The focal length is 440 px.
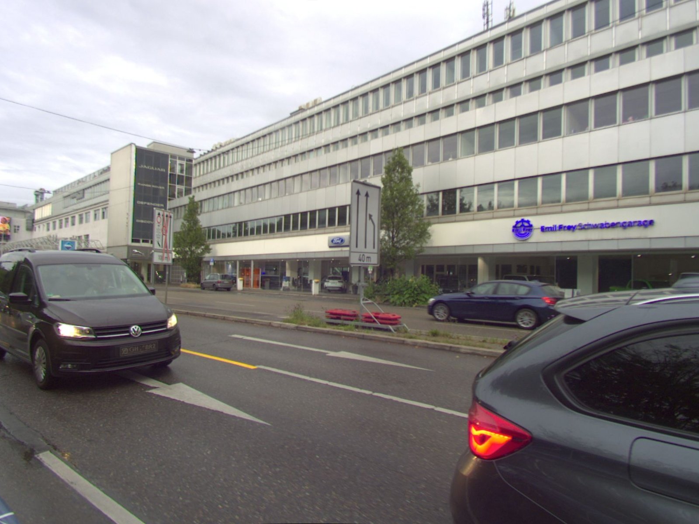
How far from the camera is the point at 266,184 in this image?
4419cm

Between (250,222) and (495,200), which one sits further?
(250,222)

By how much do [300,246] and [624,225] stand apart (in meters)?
24.7

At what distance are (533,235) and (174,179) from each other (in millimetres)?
53662

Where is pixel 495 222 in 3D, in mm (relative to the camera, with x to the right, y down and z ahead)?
(8440, -2219, 26173)

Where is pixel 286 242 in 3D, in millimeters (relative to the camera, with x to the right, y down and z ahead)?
(-5935, -1759, 40589)

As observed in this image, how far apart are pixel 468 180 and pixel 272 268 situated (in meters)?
45.5

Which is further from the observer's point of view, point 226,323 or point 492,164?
point 492,164

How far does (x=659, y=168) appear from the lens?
2227 centimetres

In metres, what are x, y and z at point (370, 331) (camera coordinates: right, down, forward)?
(0.46, 1.52, 9.86)

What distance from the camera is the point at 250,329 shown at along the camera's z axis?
10.7 meters

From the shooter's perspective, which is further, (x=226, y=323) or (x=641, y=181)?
(x=641, y=181)

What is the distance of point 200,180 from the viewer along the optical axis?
63.1 metres

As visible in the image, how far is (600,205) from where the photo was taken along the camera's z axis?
22.4 meters

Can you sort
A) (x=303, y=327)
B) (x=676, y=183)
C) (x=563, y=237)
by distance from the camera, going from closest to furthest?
(x=303, y=327), (x=563, y=237), (x=676, y=183)

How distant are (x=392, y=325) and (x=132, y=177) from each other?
194ft

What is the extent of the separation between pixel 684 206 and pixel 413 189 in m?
13.2

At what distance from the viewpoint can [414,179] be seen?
30.4 meters

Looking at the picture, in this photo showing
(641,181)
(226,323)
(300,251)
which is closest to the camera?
(226,323)

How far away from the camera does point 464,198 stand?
1192 inches

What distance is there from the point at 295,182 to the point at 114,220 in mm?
35627

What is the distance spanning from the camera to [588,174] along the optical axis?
83.5 feet

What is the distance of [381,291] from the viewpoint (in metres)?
29.7
